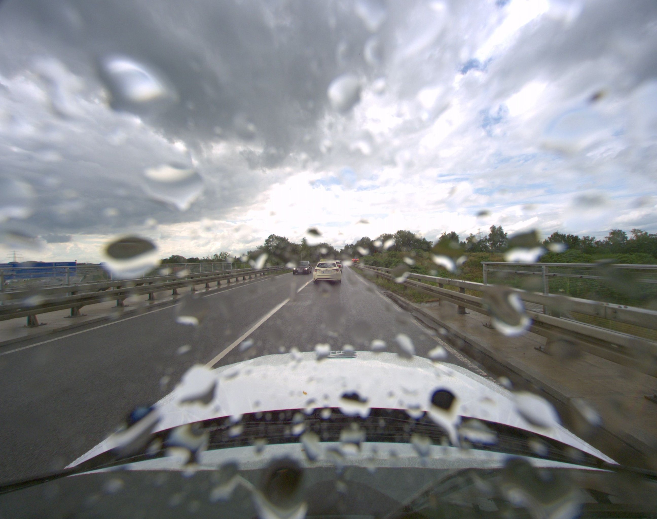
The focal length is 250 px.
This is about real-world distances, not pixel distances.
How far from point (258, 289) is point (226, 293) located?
1.67m

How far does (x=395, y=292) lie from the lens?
461 inches

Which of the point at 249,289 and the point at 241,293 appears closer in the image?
the point at 241,293

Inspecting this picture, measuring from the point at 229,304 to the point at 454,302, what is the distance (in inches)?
276

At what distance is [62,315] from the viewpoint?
6723 mm

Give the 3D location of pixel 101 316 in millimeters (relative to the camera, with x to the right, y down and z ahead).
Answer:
(-6316, 1566, 6712)

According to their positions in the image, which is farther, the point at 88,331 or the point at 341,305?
the point at 341,305

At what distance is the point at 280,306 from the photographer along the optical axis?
8.15 m

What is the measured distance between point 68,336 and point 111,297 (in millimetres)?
2370

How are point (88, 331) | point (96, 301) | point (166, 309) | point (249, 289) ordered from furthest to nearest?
point (249, 289) → point (166, 309) → point (96, 301) → point (88, 331)

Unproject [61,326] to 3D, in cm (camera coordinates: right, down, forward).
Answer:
(-619, 153, 560)

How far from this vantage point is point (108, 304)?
772cm

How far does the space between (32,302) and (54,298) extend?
39cm

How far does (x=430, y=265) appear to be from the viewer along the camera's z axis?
244ft

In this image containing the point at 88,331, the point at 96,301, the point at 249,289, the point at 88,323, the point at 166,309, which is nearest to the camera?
the point at 88,331

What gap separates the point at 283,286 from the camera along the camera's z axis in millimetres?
14400

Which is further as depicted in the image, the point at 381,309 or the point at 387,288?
the point at 387,288

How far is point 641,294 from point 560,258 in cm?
2184

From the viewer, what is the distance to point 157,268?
14.0 metres

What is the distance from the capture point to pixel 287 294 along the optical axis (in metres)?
11.1

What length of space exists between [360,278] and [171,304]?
1395cm

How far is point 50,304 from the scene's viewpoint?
229 inches

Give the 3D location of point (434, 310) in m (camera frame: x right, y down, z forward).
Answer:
(2.80, 1.41, 6.76)
